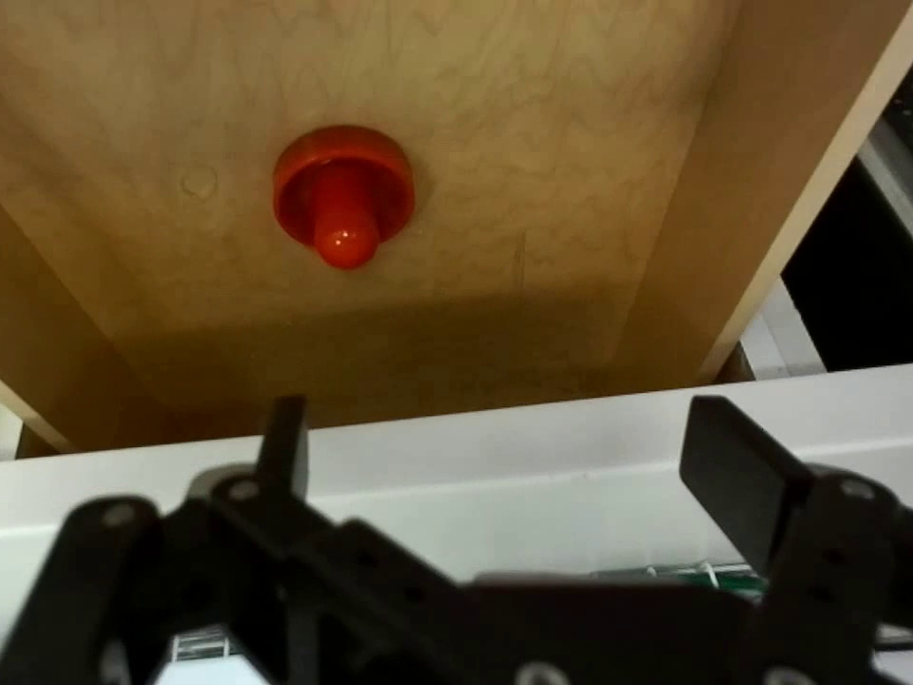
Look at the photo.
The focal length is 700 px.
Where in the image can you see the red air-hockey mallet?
[344, 196]
